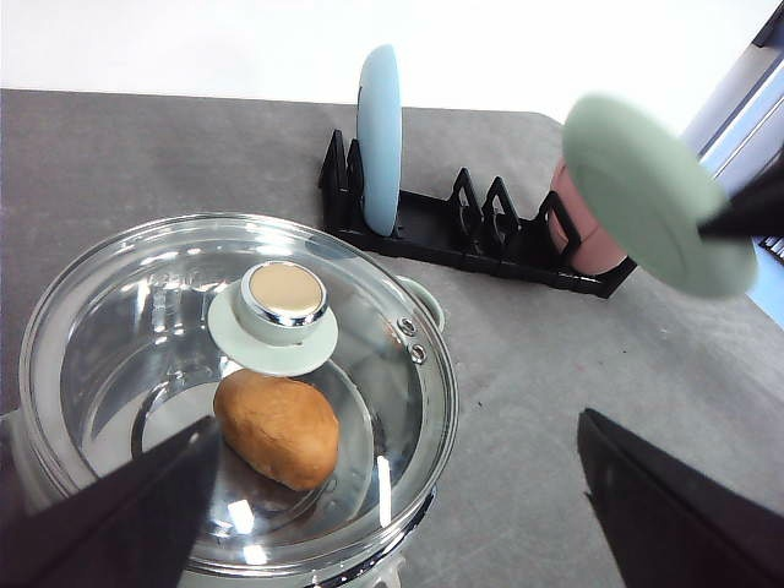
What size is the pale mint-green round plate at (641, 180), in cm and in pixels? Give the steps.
Physical span ≈ 16.4 cm
Edges: (575, 107), (739, 293)
Span in pixels = √((739 − 575)² + (293 − 107)²) = 248 px
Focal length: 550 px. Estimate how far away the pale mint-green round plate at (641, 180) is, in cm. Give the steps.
Distance = focal length × physical span ÷ span in pixels = 550 × 16.4 ÷ 248 = 36.4 cm
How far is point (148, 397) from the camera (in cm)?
39.5
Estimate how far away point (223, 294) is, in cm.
30.6
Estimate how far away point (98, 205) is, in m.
0.56
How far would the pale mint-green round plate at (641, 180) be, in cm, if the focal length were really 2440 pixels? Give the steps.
Distance = focal length × physical span ÷ span in pixels = 2440 × 16.4 ÷ 248 = 161.4 cm
